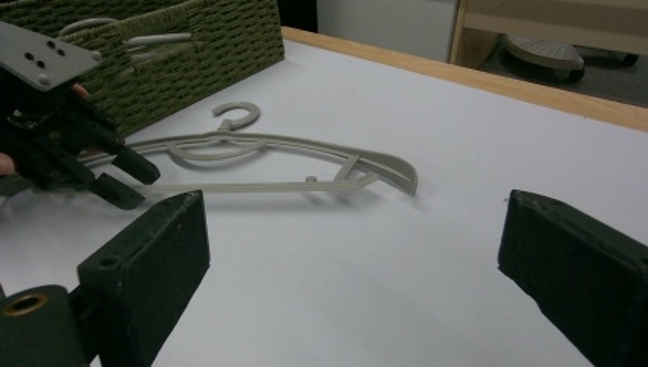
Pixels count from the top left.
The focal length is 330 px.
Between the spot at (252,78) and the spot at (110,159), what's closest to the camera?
The spot at (110,159).

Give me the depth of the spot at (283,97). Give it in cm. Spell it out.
Forty-five centimetres.

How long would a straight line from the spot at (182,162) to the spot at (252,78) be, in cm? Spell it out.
Twenty centimetres.

